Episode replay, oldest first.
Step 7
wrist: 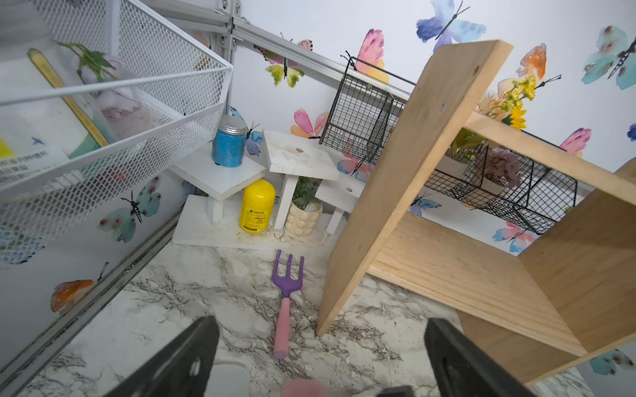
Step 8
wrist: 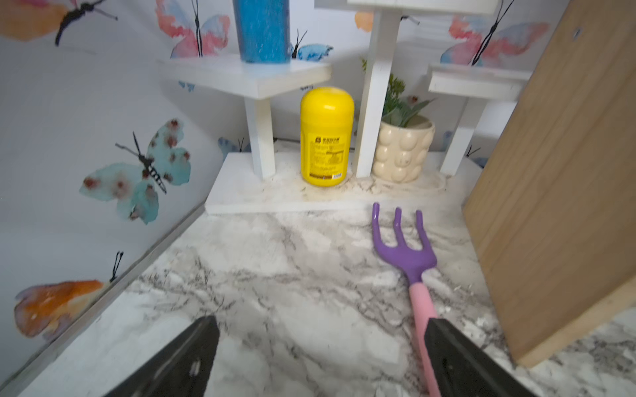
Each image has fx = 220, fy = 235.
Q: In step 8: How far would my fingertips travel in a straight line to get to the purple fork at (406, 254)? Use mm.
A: 188 mm
